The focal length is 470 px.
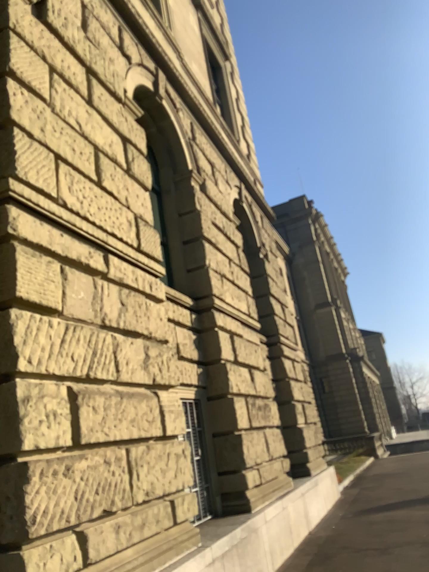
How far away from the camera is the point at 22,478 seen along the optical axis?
9.64 ft

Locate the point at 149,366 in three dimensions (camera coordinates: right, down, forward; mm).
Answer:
(-648, 878, 4758)

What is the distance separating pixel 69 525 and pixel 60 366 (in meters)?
1.07

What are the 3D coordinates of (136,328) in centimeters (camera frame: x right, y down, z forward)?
(-78, 49, 473)

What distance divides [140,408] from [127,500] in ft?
2.75

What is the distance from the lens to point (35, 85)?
431cm

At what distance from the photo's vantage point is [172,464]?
469 cm

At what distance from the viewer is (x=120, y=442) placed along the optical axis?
395 centimetres

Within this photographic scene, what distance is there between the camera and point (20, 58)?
4.17 m

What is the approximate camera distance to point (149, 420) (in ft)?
14.8

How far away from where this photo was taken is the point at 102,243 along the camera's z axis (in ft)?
15.1

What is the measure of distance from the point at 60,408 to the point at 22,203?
1569 mm

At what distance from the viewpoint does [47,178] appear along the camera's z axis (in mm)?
3984

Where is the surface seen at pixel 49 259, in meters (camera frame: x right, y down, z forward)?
(-1.31, -0.17, 3.73)

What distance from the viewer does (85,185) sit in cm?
457
